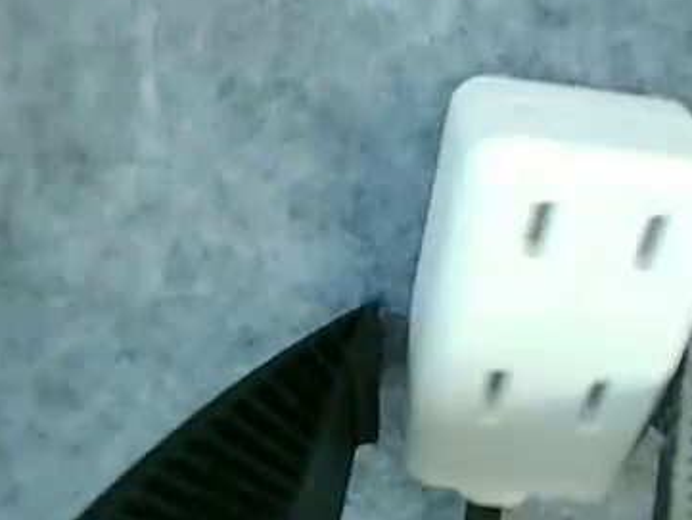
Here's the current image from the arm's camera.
What's the depth to the white socket block located at (x=566, y=275)? Tell me briefly.
I'd say 9.8 centimeters.
Estimate the camera's range to the surface at (x=321, y=472). Tell me briefly.
10.5 centimeters.
Depth of the surface at (x=648, y=6) from the viewer? Tell me briefly.
It's about 9.8 centimeters away.
What's the depth to the surface at (x=261, y=118)? Tell me briefly.
It's roughly 10.8 centimeters from the lens.
